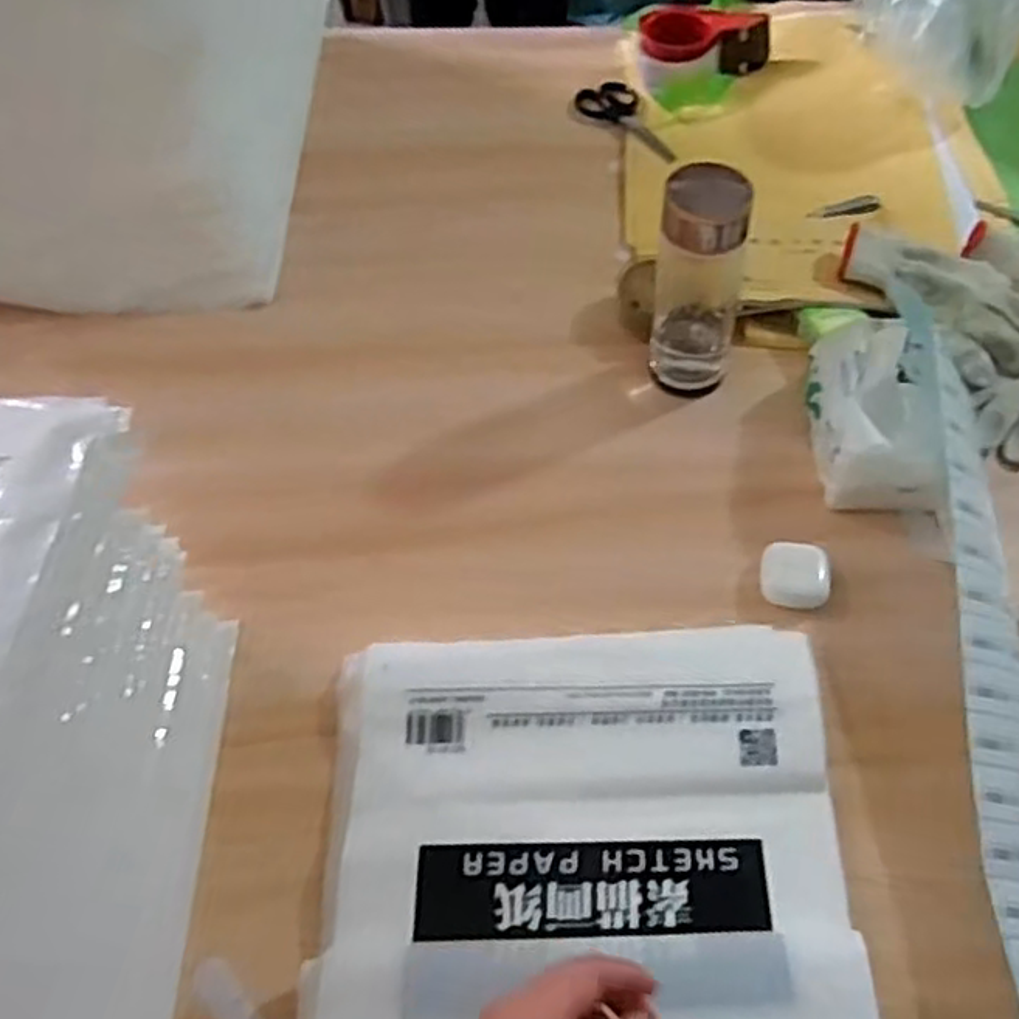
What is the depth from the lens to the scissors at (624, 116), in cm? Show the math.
Opposite edges: (572, 100), (677, 158)
Real size across the line of sight ≈ 12.7 cm
Size in the image = √((677 − 572)² + (158 − 100)²) = 120 px
Focal length ≈ 940 px
Depth = focal length × real size ÷ size in the image = 940 × 12.7 ÷ 120 = 99.5 cm
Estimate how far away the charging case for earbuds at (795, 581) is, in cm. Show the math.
Opposite edges: (758, 576), (832, 576)
Real size across the line of sight ≈ 5.4 cm
Size in the image = 832 − 758 = 74 px
Depth = focal length × real size ÷ size in the image = 940 × 5.4 ÷ 74 = 68.6 cm
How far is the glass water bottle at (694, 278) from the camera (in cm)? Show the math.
Opposite edges: (712, 161), (683, 395)
Real size across the line of sight ≈ 18.4 cm
Size in the image = √((712 − 683)² + (395 − 161)²) = 236 px
Depth = focal length × real size ÷ size in the image = 940 × 18.4 ÷ 236 = 73.3 cm
